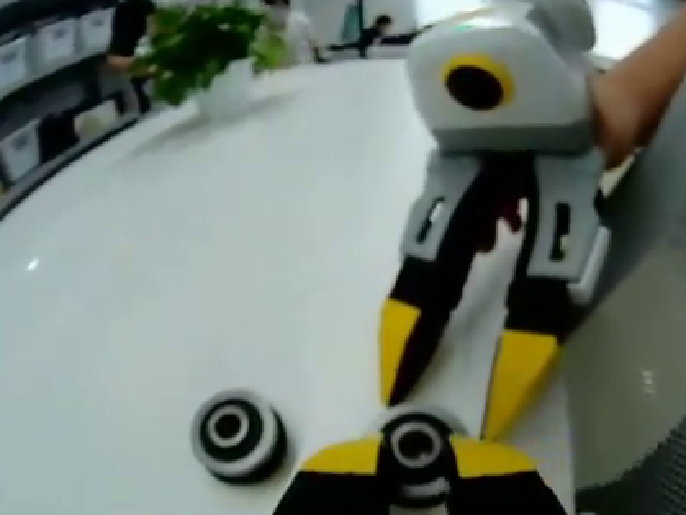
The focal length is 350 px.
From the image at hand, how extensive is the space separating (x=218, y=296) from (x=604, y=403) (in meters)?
0.25

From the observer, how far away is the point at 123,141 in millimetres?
844

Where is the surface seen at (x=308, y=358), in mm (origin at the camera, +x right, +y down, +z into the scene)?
(-20, 54, 182)

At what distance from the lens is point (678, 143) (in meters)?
0.12

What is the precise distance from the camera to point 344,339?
0.621ft

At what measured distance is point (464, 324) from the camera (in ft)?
0.61

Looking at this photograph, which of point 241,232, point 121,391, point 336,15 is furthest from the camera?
point 336,15

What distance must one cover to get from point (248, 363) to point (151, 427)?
2.74 inches

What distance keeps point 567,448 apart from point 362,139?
1.416 feet

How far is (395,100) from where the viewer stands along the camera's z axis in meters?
0.67

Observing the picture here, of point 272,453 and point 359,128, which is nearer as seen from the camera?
point 272,453

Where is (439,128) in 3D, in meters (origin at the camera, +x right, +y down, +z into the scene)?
(0.042, -0.060, 0.148)

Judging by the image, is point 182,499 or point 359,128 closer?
point 182,499

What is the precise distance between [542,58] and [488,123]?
39 millimetres

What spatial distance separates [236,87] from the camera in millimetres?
691

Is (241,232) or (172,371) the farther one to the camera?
(241,232)

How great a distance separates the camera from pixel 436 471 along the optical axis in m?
0.11

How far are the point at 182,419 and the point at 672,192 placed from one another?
0.30m

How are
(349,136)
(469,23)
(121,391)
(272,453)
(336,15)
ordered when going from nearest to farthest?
1. (469,23)
2. (272,453)
3. (121,391)
4. (349,136)
5. (336,15)

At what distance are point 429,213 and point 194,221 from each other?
0.26 m

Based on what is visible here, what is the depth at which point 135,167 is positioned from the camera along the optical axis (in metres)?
0.56

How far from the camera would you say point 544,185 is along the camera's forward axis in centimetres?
12.8

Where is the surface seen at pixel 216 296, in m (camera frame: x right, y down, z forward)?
(-0.089, 0.026, 0.233)
